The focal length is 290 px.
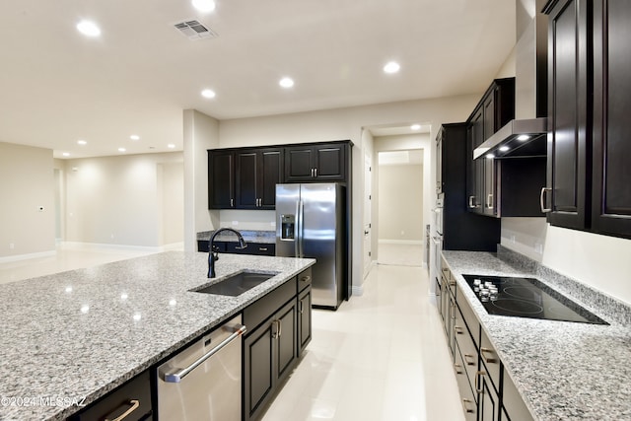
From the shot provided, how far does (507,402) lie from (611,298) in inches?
35.6

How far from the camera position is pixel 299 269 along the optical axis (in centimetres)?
239

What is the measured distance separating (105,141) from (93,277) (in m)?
6.43

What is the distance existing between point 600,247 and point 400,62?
248 cm

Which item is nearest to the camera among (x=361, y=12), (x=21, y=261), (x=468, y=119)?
(x=361, y=12)

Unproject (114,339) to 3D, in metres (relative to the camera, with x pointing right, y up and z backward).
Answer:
(-0.78, -0.50, -1.14)

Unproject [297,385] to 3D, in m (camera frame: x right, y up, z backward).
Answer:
(-0.15, -1.41, -2.36)

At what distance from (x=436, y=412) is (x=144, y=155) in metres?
9.46

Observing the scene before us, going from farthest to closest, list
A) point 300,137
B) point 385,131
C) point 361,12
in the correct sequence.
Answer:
point 385,131 > point 300,137 > point 361,12

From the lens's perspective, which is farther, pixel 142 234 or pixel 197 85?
pixel 142 234

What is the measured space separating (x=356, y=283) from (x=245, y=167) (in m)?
2.62

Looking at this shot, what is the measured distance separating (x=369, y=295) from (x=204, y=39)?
156 inches

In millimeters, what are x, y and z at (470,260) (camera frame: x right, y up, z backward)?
(1536, -497, -2895)

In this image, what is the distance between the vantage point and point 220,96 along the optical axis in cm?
414

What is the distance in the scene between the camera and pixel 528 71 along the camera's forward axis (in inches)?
69.4

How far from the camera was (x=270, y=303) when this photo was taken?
77.3 inches

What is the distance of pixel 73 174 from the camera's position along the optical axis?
961 cm

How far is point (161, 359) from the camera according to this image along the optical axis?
1.09 m

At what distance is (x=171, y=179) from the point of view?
921 cm

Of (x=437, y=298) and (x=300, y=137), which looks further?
(x=300, y=137)

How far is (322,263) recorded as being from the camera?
4016 millimetres

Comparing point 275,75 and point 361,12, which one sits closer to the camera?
point 361,12

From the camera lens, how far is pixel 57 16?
7.71ft
